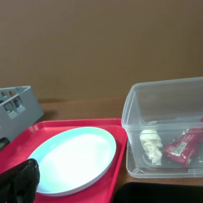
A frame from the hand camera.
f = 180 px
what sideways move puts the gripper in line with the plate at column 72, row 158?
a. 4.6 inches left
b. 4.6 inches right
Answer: a.
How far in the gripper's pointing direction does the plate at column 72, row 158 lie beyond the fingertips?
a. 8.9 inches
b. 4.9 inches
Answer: a.
